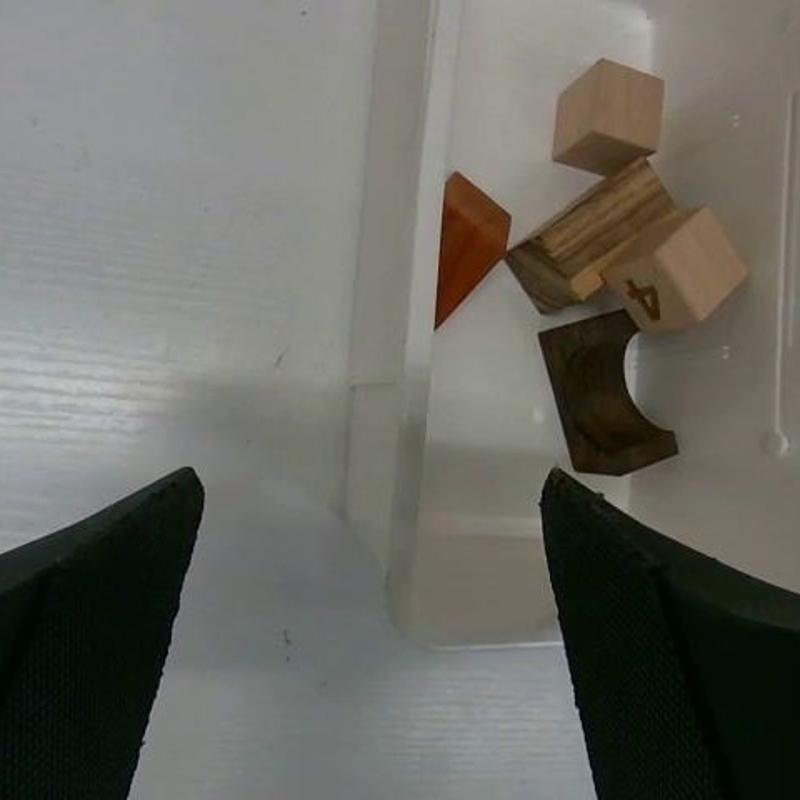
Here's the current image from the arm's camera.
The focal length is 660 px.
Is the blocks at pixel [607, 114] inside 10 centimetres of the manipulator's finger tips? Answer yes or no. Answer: no
